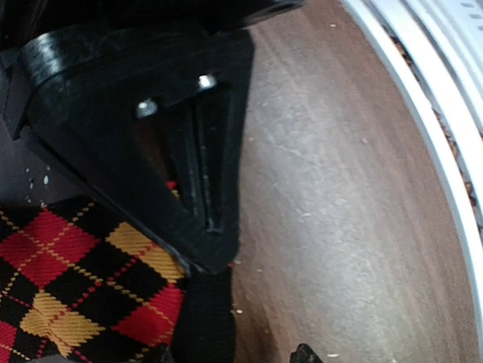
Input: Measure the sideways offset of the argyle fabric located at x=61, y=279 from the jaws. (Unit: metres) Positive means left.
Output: 0.076
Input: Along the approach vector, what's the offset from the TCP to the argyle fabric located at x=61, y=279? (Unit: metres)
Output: 0.023
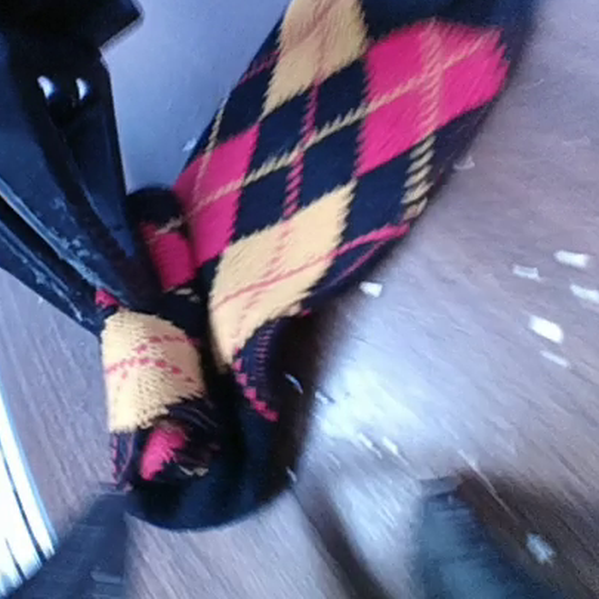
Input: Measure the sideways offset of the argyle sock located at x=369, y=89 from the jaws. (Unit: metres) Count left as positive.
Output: -0.025
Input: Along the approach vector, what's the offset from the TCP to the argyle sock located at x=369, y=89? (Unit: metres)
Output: 0.065
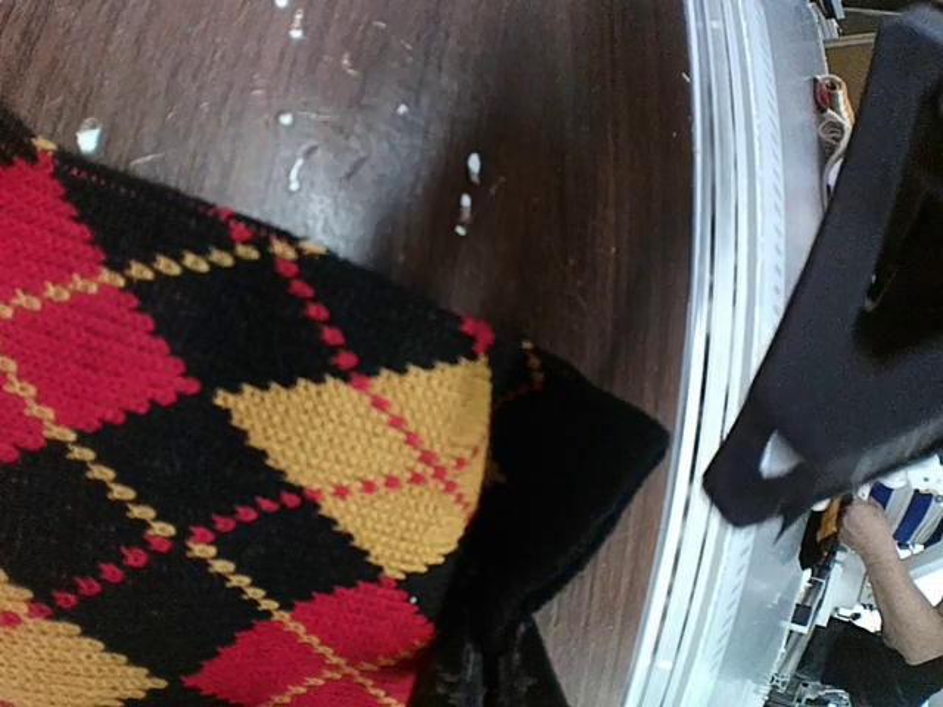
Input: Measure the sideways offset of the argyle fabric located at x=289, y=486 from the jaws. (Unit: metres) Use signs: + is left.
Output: 0.026
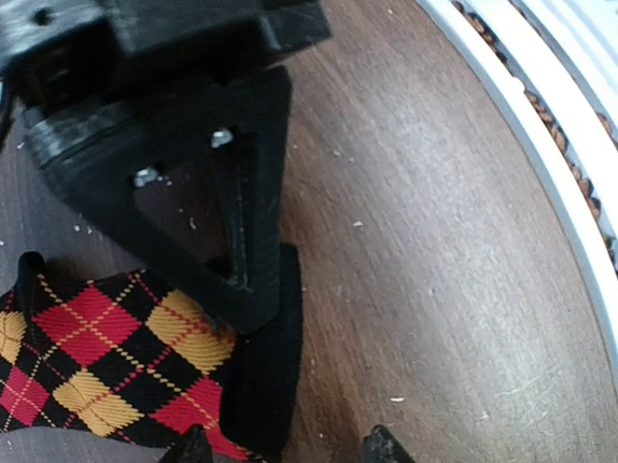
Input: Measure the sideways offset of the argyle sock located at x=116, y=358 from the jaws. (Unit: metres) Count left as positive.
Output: 0.075
